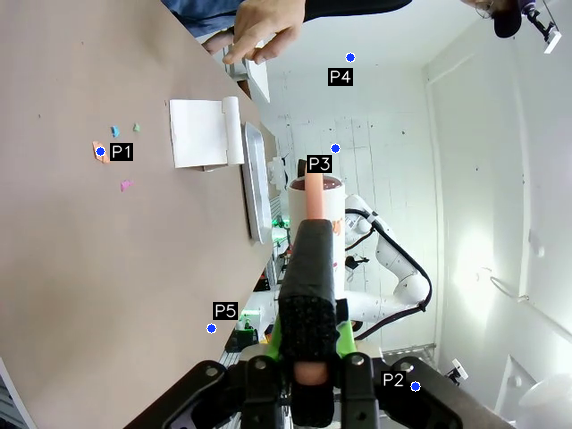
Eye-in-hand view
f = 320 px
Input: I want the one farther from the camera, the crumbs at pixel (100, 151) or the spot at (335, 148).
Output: spot at (335, 148)
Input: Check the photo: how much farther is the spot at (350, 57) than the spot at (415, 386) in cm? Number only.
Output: 338.8
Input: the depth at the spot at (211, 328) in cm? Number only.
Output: 53.0
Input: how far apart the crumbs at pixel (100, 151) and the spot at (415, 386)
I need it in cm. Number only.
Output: 30.9
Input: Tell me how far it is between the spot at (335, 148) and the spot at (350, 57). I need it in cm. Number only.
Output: 115.5
